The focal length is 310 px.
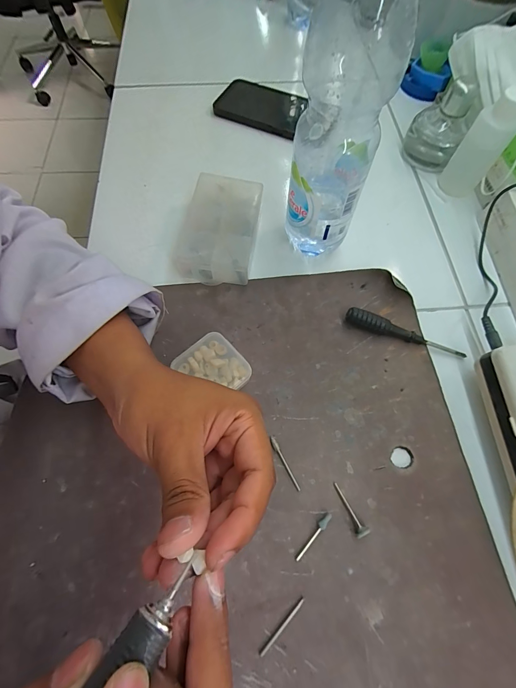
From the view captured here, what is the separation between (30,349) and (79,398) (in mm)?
52

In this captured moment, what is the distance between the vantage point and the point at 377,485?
0.825 ft

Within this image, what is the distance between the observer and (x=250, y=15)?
66.6 cm

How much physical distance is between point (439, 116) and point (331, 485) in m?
0.44

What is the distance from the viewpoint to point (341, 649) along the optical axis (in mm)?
209

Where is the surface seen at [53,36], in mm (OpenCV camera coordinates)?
(-1104, -1662, 1662)

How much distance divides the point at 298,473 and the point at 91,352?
185mm

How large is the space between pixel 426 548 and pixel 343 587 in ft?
0.23

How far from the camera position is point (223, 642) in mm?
119

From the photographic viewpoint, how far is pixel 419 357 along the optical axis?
11.61 inches

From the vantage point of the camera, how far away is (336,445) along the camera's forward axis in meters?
0.26

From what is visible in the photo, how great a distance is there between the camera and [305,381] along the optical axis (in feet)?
0.94

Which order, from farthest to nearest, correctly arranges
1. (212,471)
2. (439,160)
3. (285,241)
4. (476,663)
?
1. (439,160)
2. (285,241)
3. (476,663)
4. (212,471)

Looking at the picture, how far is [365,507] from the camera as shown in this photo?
24.5cm

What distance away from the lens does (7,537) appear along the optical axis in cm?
23.8

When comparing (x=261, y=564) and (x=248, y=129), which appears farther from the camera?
(x=248, y=129)

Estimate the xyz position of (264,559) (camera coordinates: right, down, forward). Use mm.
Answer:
(4, 160, 229)

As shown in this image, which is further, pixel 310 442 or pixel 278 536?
pixel 310 442

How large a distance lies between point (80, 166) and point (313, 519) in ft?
6.22

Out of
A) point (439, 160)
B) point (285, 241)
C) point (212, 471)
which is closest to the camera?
point (212, 471)

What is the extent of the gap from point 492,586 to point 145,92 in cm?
69.3

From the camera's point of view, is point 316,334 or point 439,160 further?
point 439,160

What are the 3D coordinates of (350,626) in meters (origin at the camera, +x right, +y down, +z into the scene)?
(0.064, 0.197, 0.215)
